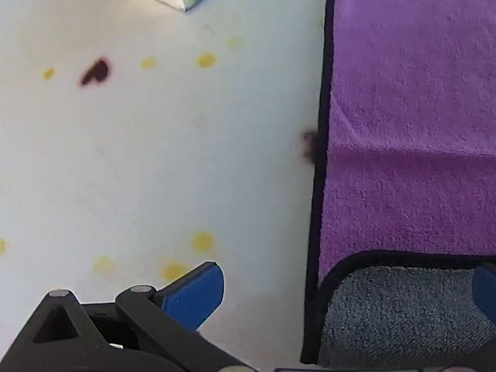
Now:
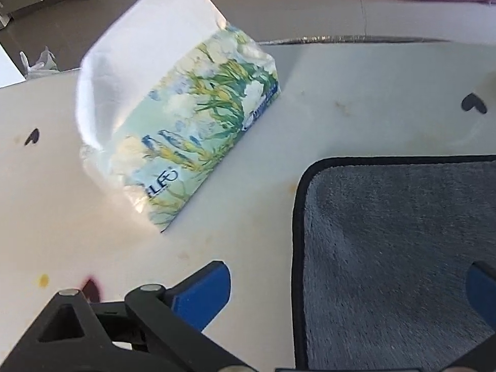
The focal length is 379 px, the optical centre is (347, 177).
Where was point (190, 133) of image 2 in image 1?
out of view
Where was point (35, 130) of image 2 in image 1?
out of view
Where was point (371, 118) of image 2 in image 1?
out of view
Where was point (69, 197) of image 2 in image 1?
[92, 4]
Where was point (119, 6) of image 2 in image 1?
out of view
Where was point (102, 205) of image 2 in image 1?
[126, 3]
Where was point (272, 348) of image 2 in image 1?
[291, 98]
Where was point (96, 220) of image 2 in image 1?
[117, 14]
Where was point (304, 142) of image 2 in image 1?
out of view
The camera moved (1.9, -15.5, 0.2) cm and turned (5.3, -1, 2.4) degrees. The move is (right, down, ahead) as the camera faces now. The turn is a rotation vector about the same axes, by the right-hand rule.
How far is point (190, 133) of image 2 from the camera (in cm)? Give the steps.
Match in image 1: out of view, so can't triangulate
Depth by eye ≈ 26.9 cm
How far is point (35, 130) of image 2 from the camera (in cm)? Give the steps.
Match in image 1: out of view, so can't triangulate
Depth by eye ≈ 33.8 cm
